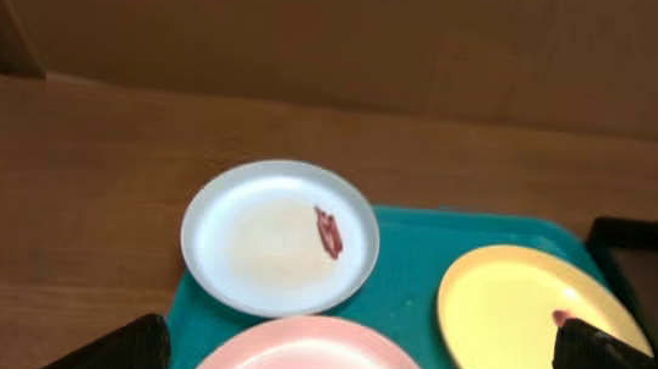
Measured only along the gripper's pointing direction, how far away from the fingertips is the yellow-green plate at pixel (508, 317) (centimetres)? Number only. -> 21
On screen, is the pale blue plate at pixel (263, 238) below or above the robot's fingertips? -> above
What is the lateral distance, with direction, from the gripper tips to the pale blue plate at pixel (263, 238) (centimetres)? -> 10 left
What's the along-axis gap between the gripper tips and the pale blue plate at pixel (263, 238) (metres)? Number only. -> 0.26
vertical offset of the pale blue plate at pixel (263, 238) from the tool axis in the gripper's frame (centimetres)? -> 14 down
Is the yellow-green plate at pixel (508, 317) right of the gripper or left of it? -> right
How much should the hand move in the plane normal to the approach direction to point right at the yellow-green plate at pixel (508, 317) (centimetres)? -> 13 right, 19 down
